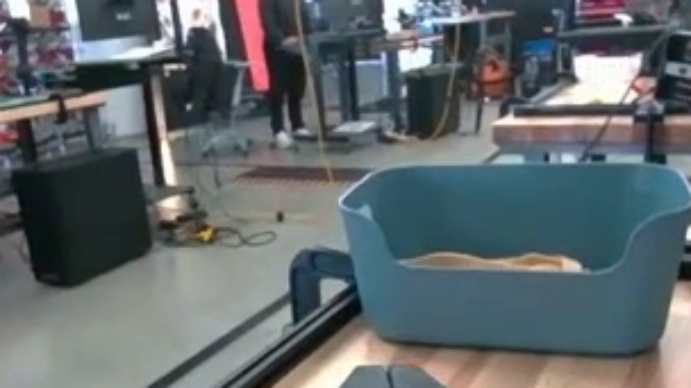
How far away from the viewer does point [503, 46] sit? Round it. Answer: Close to 5.4 m.
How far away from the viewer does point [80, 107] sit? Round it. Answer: Close to 3.9 m.
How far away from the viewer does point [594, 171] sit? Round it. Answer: Close to 0.7 m.
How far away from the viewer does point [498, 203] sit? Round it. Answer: Close to 0.7 m.
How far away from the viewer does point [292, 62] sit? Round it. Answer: Close to 5.4 m.
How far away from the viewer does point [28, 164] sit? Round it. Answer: Close to 3.6 m.
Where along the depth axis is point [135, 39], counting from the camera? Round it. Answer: That's 4.5 m.
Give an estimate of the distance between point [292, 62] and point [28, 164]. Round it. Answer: About 2.3 m.
